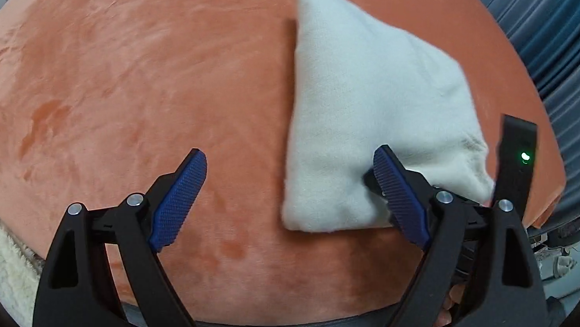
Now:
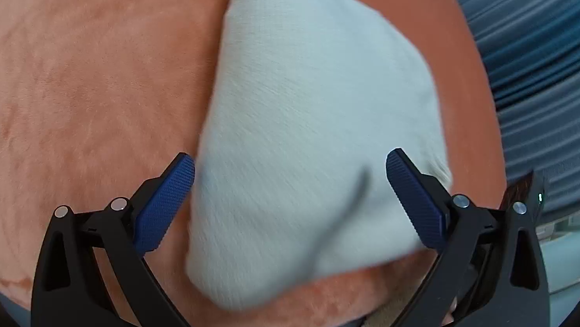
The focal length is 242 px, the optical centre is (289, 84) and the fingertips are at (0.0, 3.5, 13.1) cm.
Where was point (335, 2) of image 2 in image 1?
[371, 30]
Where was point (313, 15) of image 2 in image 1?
[357, 42]
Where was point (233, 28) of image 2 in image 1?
[302, 58]
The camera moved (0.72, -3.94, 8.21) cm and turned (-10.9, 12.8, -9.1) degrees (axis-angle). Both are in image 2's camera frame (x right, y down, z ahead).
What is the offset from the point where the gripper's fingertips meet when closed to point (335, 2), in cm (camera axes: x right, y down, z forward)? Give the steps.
In image 1: (371, 30)
Lens distortion: too large to triangulate
Estimated depth: about 20.1 cm
Right of the camera: about 4.1 cm
Down from the camera: about -7.1 cm
From the fingertips = (right, down, depth) - fingertips = (4.1, -7.1, 20.1) - (0.0, 3.5, 13.1) = (4.1, -10.6, 7.0) cm
Is that point where the fingertips would close? no
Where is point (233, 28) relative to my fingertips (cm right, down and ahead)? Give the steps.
In image 1: (302, 58)
Lens distortion: too large to triangulate
Estimated depth: about 16.6 cm
Right of the camera: about -3.9 cm
Down from the camera: about -4.0 cm
From the fingertips = (right, down, depth) - fingertips = (-3.9, -4.0, 16.6) - (0.0, 3.5, 13.1) = (-3.9, -7.5, 3.5) cm
Is that point where the fingertips would close? no
